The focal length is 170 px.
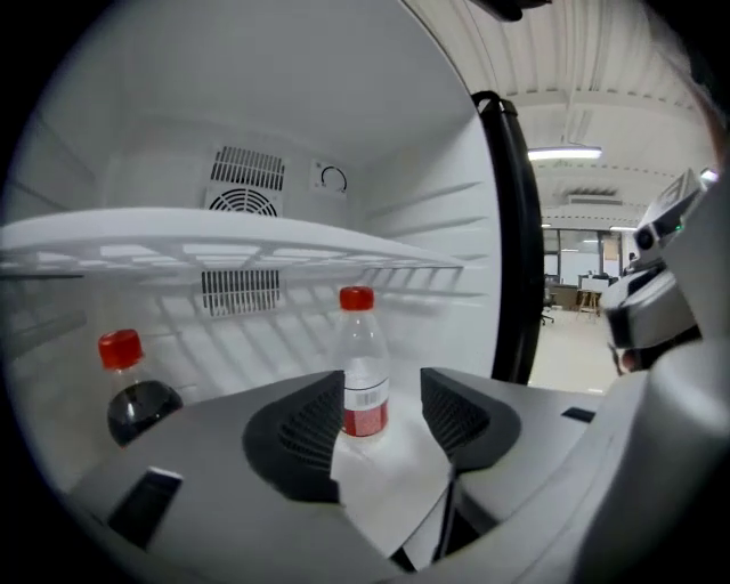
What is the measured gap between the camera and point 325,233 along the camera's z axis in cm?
5.4

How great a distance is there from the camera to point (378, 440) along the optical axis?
0.153m

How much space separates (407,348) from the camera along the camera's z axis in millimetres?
226

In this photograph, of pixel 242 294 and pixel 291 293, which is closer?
pixel 242 294

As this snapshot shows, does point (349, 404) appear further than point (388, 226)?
No

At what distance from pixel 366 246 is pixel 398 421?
237 millimetres

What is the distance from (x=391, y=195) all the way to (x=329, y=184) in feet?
0.314

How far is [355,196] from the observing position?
0.859 ft

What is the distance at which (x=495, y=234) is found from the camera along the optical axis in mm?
150

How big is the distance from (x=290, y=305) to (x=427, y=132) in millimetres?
288

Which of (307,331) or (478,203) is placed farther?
(307,331)

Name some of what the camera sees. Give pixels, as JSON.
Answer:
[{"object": "fridge", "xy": [432, 103]}]

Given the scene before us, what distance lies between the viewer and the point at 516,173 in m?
0.136

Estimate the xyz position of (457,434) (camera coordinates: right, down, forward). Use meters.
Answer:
(0.035, 0.065, 0.058)

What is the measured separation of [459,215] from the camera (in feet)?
0.565

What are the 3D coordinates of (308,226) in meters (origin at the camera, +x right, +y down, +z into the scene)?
(-0.021, -0.019, 0.050)

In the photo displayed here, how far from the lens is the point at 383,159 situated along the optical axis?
0.229 metres

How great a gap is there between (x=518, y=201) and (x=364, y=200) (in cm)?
21.3
